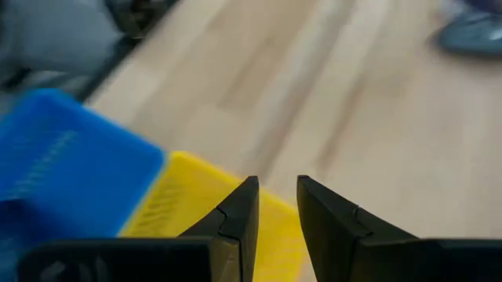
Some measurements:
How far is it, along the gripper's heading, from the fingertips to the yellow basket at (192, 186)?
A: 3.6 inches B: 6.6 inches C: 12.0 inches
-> A
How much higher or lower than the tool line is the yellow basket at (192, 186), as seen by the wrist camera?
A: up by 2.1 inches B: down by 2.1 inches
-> B
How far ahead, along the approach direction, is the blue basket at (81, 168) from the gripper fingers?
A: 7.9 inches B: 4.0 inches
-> B
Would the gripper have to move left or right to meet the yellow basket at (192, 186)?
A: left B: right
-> A
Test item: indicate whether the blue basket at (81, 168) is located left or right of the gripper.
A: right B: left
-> B
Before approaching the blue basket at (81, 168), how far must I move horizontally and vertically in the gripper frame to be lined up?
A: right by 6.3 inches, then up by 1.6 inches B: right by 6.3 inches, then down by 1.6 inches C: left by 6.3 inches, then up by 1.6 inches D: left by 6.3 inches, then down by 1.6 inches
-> D
